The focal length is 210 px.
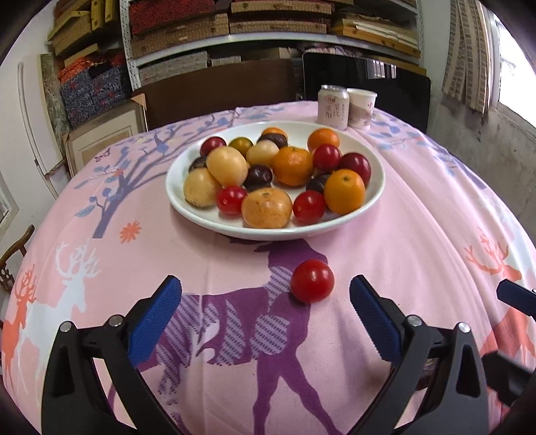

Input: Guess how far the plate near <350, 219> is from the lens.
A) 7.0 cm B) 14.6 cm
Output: B
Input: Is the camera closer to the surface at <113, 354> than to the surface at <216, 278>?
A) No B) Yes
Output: B
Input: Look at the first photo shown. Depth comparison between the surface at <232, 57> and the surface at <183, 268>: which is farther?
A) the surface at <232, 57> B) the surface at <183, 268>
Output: A
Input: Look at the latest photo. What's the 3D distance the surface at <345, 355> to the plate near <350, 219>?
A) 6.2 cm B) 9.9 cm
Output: B
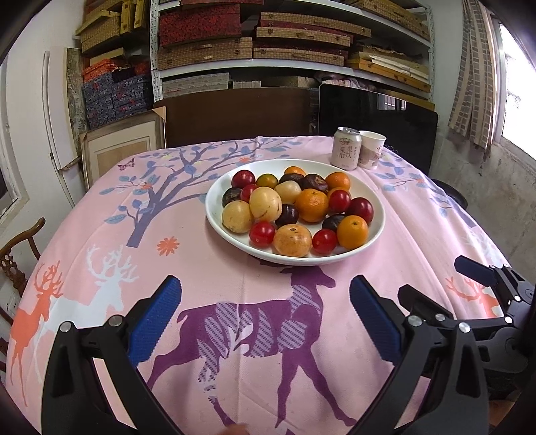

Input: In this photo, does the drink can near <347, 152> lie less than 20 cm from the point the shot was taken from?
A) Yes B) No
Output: B
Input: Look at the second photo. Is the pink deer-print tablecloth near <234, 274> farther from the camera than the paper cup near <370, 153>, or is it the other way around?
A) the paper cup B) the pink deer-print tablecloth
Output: A
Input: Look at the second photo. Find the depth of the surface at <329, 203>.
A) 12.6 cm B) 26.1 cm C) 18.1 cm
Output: B
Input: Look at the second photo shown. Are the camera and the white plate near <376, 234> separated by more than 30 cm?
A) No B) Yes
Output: A
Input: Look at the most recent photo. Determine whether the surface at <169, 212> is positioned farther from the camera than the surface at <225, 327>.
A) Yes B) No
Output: A
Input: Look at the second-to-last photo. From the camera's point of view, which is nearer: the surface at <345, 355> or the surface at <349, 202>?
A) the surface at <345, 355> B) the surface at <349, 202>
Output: A
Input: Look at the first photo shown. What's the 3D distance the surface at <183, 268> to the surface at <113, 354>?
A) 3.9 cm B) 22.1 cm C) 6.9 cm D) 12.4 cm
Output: D
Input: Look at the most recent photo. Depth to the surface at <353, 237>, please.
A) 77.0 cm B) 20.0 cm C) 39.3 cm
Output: B
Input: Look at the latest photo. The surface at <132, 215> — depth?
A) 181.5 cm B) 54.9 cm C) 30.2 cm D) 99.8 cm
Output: C
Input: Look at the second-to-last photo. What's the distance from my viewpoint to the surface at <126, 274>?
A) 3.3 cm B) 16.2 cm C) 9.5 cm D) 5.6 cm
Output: B
